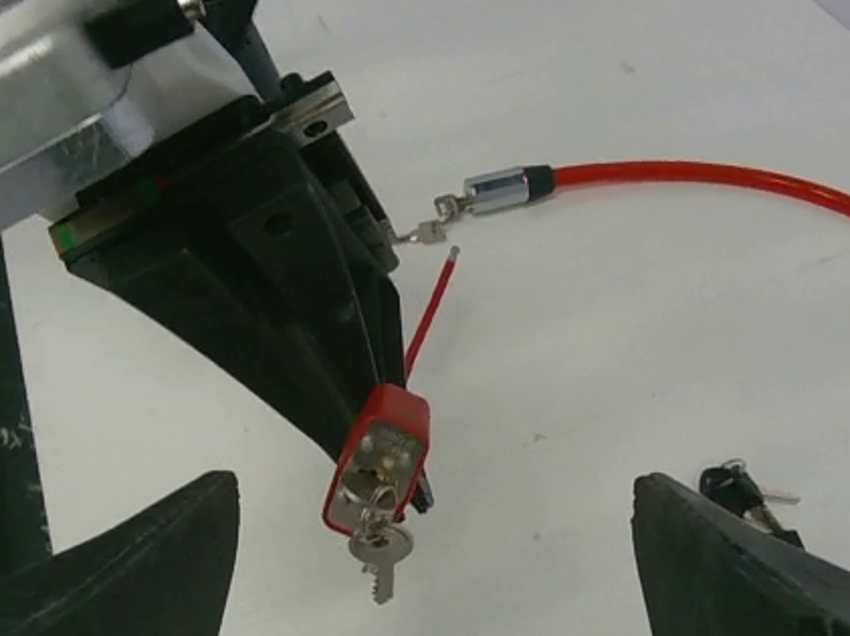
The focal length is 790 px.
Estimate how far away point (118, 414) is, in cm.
45.9
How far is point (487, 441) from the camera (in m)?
0.448
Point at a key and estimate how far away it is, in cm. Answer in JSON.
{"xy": [388, 544], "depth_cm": 19.5}
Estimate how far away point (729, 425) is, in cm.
45.4
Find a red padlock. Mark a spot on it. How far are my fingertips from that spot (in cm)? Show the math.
Where the fingertips would meet: pixel (435, 491), depth ~ 14.9 cm
Red padlock: pixel (384, 453), depth ~ 19.3 cm
Forward = object depth - fingertip depth = 19.3 - 14.9 = 4.4 cm
Right of the fingertips ~ -1.3 cm
Down from the fingertips ~ -0.4 cm
Distance = sqrt(forward**2 + right**2 + down**2) = sqrt(4.4**2 + (-1.3)**2 + (-0.4)**2) = 4.6 cm
